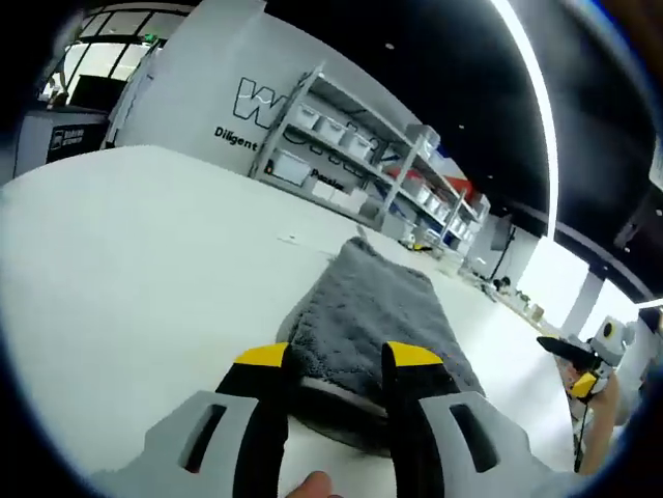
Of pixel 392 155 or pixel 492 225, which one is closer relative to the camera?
pixel 392 155

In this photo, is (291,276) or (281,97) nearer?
(291,276)

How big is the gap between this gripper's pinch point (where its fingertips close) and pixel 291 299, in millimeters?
86

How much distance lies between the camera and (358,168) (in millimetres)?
2819

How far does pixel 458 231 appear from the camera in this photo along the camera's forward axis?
12.330ft

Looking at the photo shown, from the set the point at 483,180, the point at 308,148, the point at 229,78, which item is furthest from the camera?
the point at 483,180

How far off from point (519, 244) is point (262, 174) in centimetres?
669.7

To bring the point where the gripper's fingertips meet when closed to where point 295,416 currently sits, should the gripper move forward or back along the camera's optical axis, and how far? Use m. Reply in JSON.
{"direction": "back", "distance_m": 0.033}

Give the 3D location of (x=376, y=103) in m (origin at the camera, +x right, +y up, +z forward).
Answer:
(0.573, 2.054, 2.576)

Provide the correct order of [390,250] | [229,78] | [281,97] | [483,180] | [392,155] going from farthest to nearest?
1. [483,180]
2. [392,155]
3. [281,97]
4. [229,78]
5. [390,250]

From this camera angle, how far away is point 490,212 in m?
5.148

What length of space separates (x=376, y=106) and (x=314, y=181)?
158.7 centimetres

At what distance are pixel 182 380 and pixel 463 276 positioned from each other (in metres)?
1.403

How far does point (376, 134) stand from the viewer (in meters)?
2.715

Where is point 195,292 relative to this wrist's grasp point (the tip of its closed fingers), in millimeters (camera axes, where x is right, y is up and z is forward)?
(-102, 18, 14)

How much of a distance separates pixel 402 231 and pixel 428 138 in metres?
1.341

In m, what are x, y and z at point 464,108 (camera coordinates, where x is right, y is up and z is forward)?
(1.771, 1.933, 2.179)

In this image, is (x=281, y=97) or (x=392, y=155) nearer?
(x=281, y=97)

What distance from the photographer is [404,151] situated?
9.173 feet

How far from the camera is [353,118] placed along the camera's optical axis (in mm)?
2504

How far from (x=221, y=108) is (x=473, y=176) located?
4868mm

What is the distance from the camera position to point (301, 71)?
6.347 ft

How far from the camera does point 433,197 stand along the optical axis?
300.9cm

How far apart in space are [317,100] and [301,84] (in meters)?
0.313

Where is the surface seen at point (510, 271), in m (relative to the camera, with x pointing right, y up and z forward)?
(4.942, -0.628, 4.772)

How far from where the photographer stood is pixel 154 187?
10.21 inches

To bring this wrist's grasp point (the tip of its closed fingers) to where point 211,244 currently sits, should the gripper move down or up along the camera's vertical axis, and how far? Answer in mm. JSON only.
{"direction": "up", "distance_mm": 56}
